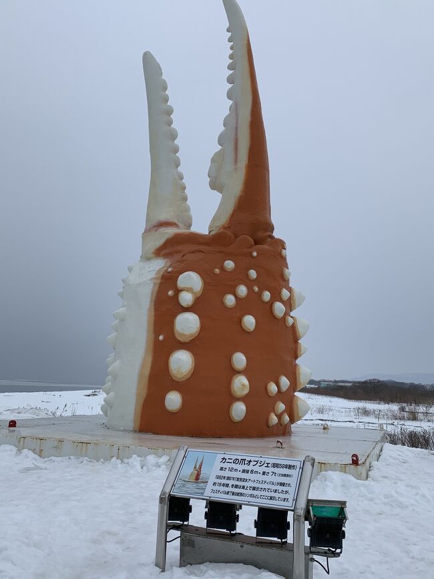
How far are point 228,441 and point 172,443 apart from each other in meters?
0.96

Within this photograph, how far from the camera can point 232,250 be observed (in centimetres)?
799

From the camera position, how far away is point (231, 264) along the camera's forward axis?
7805mm

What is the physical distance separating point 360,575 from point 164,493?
50.9 inches

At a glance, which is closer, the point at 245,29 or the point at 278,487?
the point at 278,487

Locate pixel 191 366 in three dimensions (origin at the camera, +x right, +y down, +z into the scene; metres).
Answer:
(-0.38, 1.14, 7.17)

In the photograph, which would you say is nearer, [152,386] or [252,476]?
[252,476]

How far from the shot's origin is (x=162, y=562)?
9.14 ft

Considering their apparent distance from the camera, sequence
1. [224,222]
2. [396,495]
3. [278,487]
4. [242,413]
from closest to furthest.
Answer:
1. [278,487]
2. [396,495]
3. [242,413]
4. [224,222]

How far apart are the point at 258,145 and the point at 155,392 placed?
14.9 feet

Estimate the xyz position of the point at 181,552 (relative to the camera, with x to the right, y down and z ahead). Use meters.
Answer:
(-0.21, 1.56, 2.89)

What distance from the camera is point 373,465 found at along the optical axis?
624cm

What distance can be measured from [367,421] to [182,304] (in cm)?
1381

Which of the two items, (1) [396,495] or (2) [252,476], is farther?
(1) [396,495]

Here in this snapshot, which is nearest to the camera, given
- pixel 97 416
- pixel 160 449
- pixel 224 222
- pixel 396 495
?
pixel 396 495

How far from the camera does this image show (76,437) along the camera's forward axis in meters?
6.58

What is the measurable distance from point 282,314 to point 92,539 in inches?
204

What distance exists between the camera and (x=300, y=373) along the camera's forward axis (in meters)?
8.49

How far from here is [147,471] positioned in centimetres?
542

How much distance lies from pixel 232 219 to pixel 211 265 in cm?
108

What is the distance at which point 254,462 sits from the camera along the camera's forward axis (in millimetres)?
2826

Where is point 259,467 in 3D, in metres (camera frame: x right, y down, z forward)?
(0.24, 1.02, 2.79)

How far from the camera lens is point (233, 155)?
8.55m
